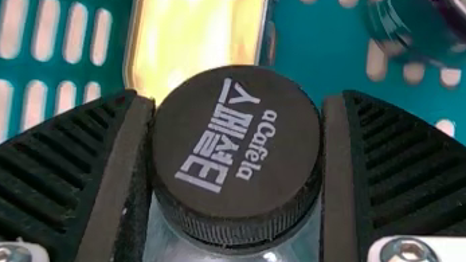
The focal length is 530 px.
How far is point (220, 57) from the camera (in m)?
0.210
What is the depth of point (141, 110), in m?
0.115
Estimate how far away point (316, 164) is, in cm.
11.1
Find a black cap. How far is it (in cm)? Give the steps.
Location: (238, 129)
Opposite edges: (236, 66), (236, 247)
Apparent size = 247 − 66 = 181 px
Physical size ≈ 4.1 cm
Distance from the camera = focal length × physical size ÷ apparent size = 530 × 4.1 ÷ 181 = 12.0 cm
